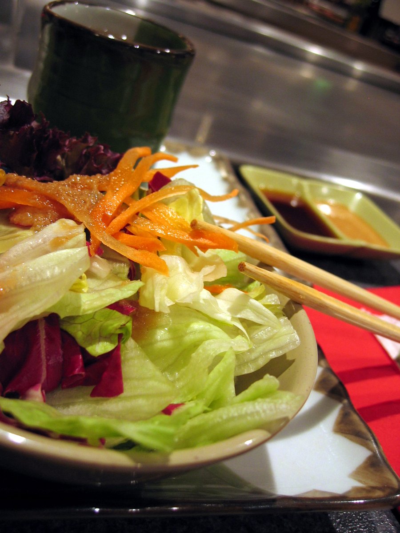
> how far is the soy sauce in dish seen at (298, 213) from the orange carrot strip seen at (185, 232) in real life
about 20.6 cm
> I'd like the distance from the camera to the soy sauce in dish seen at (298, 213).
about 40.6 cm
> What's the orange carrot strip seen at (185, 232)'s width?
about 0.7 cm
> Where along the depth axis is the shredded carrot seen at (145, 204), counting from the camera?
about 21.3 cm
